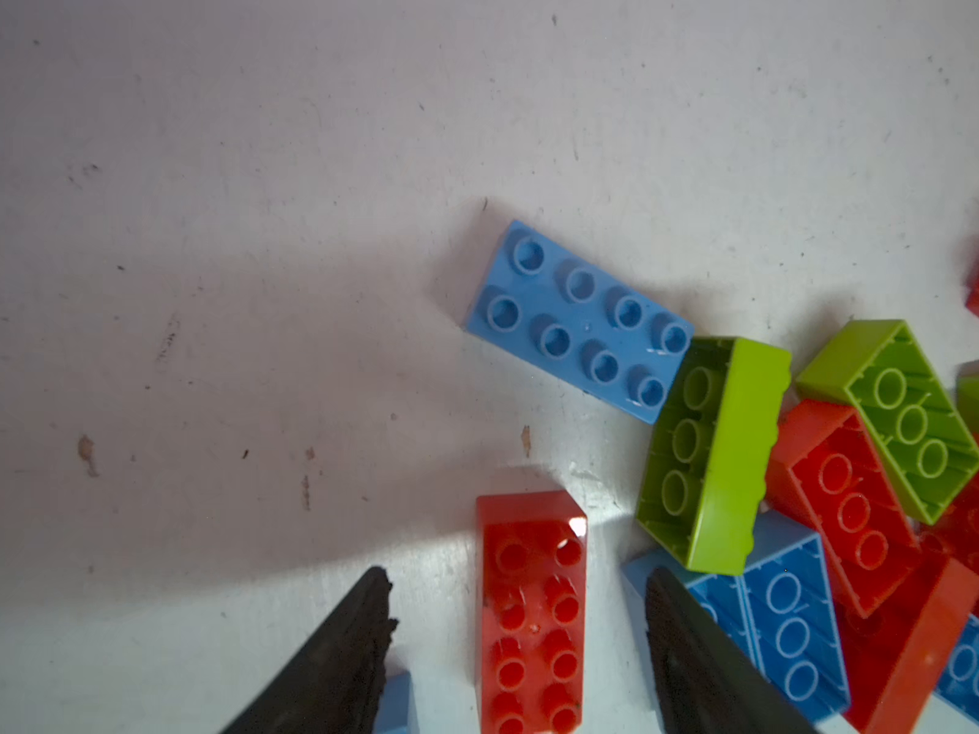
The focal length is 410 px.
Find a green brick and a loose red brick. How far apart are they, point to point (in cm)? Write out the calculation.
Green brick: at (714, 454), depth ~ 11.7 cm
Loose red brick: at (531, 610), depth ~ 11.9 cm
Gap across the image ~ 6.7 cm
Depth gap = 11.9 - 11.7 = 0.2 cm
Straight-line distance = sqrt(gap across the image**2 + depth gap**2) = sqrt(6.7**2 + 0.2**2) = 6.7 cm
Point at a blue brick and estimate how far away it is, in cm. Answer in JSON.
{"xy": [579, 322], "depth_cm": 12.0}
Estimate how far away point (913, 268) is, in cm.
16.6
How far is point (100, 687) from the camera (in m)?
0.12
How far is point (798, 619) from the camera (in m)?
0.14
